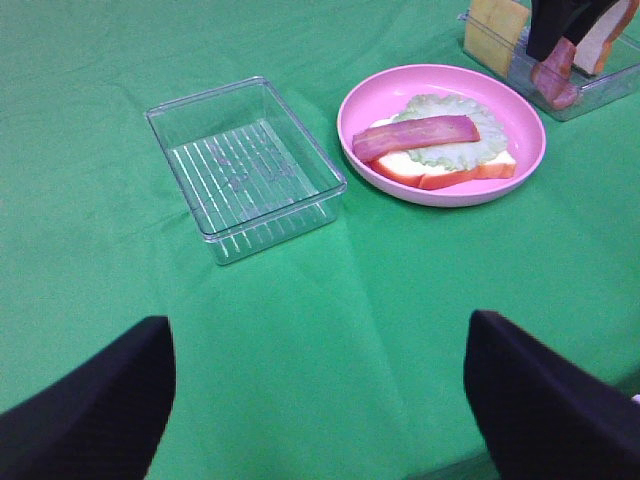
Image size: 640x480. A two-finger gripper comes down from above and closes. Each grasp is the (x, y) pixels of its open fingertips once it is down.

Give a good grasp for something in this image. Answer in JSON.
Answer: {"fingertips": [[285, 160], [331, 153]]}

